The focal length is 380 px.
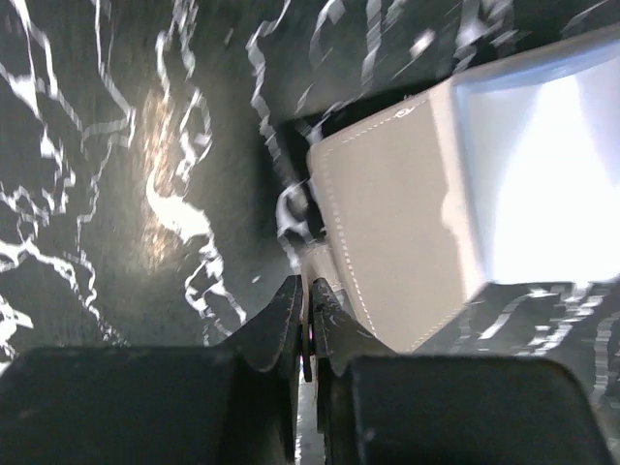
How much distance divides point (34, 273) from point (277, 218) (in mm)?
107

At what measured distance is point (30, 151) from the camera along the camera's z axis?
0.143 meters

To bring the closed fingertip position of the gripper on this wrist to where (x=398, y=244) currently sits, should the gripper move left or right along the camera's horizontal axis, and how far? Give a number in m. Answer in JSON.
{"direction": "right", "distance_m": 0.036}

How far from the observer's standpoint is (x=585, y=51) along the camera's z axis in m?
0.135

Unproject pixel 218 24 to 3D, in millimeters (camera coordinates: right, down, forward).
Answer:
(-34, -78, 137)

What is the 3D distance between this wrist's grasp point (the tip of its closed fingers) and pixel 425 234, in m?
0.052

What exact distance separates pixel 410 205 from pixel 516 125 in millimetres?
50

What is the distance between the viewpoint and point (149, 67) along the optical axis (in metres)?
0.139

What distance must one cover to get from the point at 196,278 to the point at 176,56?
93 millimetres

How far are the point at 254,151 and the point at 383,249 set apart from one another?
0.216 feet

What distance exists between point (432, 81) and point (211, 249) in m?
0.119

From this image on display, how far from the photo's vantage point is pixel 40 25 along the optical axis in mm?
129

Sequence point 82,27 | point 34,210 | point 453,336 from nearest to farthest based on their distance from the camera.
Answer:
1. point 82,27
2. point 34,210
3. point 453,336

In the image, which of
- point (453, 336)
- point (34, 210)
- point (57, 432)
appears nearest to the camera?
point (57, 432)

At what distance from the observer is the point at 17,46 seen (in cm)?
13.1

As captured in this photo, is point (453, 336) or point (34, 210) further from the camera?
point (453, 336)

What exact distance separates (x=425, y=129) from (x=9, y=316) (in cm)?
19.5

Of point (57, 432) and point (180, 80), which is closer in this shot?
point (57, 432)

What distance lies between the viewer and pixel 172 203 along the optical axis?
0.522 feet

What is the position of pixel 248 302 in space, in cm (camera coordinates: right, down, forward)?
(-3.0, 3.2, 18.2)

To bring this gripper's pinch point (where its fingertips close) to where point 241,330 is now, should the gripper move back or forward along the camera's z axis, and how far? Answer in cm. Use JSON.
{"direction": "back", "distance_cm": 5.9}

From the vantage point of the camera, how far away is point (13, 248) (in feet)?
0.511

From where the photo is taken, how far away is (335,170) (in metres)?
0.133

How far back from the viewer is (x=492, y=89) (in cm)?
14.0

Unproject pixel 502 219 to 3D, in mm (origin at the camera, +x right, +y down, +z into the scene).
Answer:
(80, -7, 157)

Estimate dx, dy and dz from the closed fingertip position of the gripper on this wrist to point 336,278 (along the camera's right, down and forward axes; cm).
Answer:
(1.2, -0.3, -0.2)
